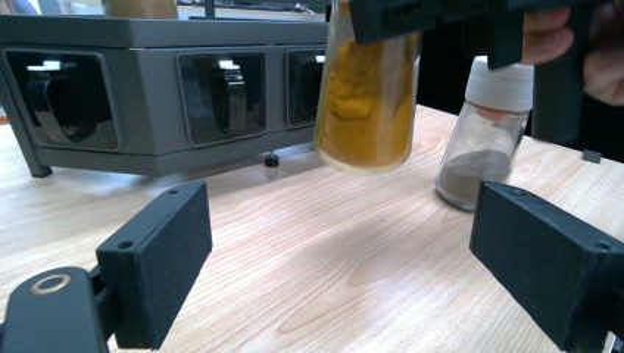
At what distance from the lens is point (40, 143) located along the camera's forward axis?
27.9 cm

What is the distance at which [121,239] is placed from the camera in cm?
6.9

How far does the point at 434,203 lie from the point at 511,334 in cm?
14.1

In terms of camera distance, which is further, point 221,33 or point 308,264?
point 221,33

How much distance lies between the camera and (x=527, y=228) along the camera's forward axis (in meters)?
0.08

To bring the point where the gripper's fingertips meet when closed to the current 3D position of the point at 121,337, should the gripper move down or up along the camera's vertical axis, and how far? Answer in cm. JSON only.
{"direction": "down", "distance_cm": 2.9}

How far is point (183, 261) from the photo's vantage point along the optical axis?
85 mm

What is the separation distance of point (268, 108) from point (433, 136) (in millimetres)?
278

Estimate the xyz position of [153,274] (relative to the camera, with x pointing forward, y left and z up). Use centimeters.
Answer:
(7.1, 3.5, -2.2)

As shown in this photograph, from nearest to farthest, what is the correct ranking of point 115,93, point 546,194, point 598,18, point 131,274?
point 131,274, point 598,18, point 115,93, point 546,194

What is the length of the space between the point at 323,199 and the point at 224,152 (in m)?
0.10

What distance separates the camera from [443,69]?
1216 millimetres

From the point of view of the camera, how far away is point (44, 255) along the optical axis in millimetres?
210

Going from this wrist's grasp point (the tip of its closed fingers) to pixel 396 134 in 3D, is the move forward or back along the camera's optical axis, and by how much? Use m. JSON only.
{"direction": "forward", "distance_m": 0.077}

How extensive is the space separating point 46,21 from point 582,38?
0.36 metres

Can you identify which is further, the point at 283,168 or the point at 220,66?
the point at 283,168

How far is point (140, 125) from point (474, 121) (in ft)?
0.91

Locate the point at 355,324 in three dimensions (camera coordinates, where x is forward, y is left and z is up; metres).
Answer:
(0.177, -0.024, -0.082)

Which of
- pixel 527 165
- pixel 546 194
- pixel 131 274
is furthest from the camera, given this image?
pixel 527 165

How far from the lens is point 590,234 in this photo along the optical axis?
0.07 m

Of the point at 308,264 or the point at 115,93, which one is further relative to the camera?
the point at 115,93

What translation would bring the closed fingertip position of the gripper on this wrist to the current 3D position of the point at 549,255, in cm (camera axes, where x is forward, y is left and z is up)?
(-4.3, -4.3, -1.0)

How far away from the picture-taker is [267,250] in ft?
0.75

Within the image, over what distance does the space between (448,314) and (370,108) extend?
0.423ft

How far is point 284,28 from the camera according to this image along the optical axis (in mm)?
298

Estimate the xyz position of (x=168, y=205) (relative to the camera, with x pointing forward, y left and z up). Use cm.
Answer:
(8.4, 3.8, -0.7)

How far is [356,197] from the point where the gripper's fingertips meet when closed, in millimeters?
193
